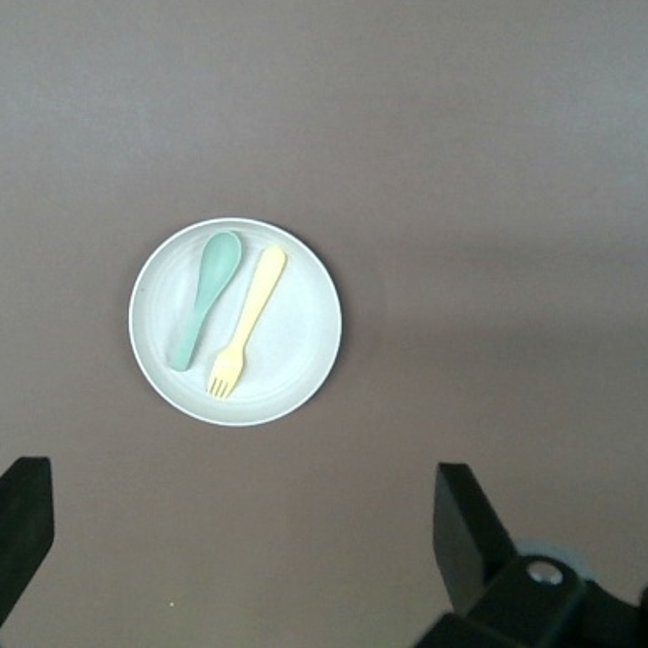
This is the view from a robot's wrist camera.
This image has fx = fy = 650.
Horizontally, the spoon is offset from the gripper to the left.
The gripper's remaining advance to be level with the spoon is 44.6 cm.
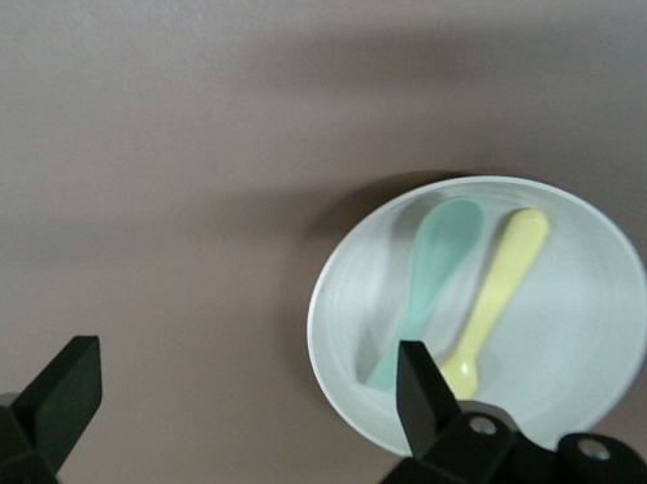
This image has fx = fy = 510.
Horizontally, the spoon at (528, 227) is offset from the gripper to the right.
The gripper's remaining advance to be level with the spoon at (528, 227) is 13.3 cm.
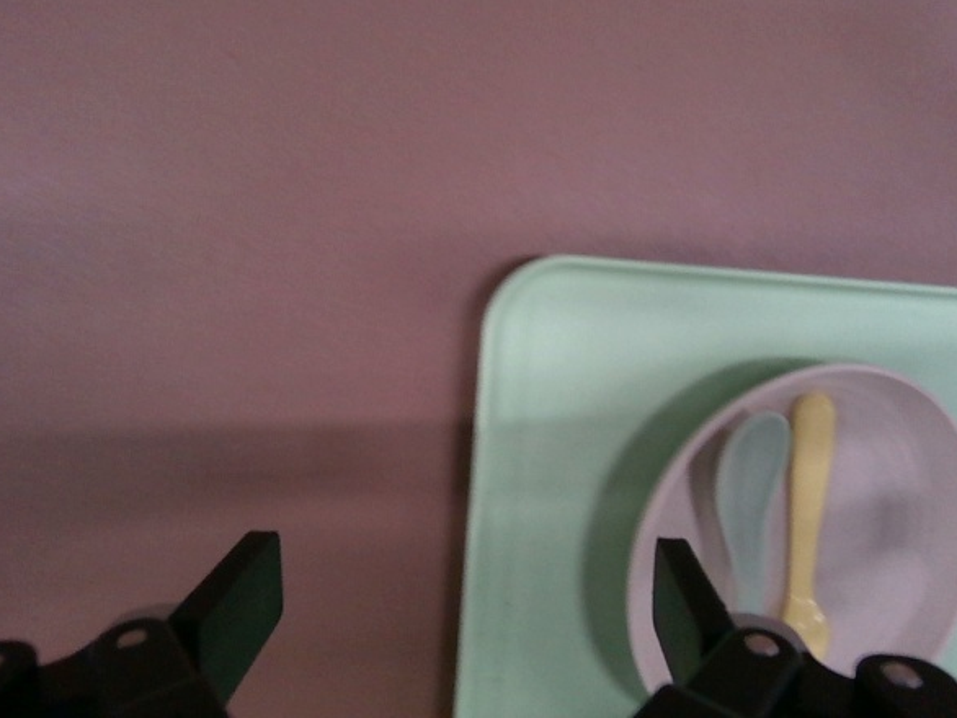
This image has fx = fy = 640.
Horizontally, the plate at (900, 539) is offset from the gripper to the right.
The gripper's remaining advance to be level with the spoon at (755, 456) is 13.0 cm.
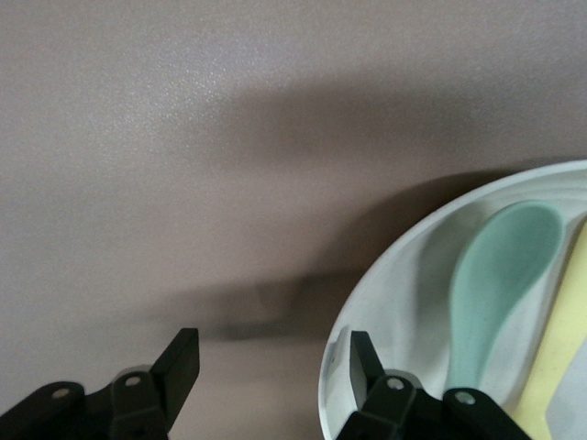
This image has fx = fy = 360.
Horizontally, the plate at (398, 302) is offset from the gripper to the right.
